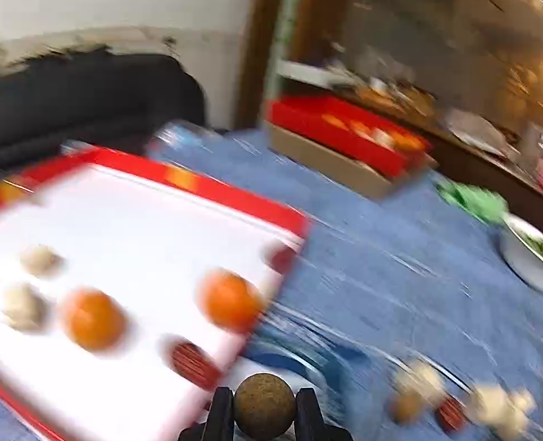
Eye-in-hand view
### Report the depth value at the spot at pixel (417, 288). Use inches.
11.8 in

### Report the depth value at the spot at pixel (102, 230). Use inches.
10.5 in

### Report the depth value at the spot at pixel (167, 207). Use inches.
12.7 in

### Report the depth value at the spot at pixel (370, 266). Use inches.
12.4 in

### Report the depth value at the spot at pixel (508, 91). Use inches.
33.1 in

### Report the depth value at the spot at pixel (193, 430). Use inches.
3.3 in

